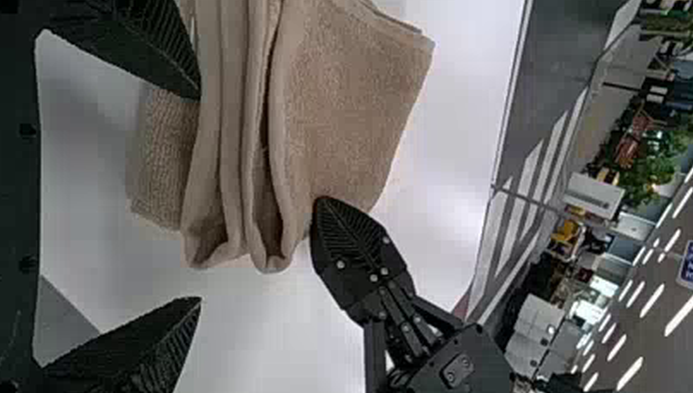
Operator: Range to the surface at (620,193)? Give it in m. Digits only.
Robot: 6.46
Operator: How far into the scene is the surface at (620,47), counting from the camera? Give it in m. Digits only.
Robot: 6.16
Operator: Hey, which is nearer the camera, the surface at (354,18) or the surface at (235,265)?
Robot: surface at (354,18)
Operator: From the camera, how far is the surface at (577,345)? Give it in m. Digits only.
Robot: 8.58
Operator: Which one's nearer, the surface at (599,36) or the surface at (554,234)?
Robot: surface at (599,36)
